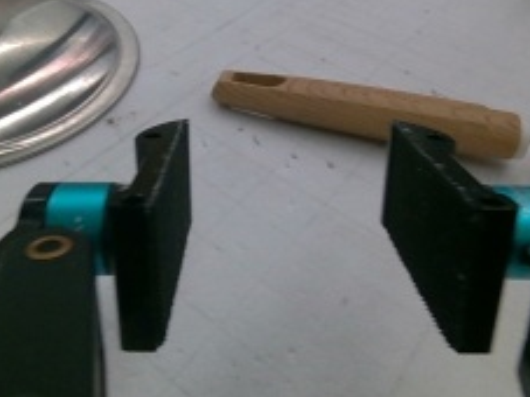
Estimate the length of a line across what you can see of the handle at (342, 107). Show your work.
True size ~ 12.0 cm
Opposite edges: (216, 86), (525, 138)
Size in the image = sqrt((525 - 216)**2 + (138 - 86)**2) = 313 px
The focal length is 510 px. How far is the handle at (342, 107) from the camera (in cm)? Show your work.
Distance = focal length * true size / size in the image = 510 * 12.0 / 313 = 19.6 cm
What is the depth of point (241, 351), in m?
0.134
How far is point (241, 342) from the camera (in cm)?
13.5
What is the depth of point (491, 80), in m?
0.243
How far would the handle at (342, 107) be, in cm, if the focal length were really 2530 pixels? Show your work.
Distance = focal length * true size / size in the image = 2530 * 12.0 / 313 = 97.0 cm
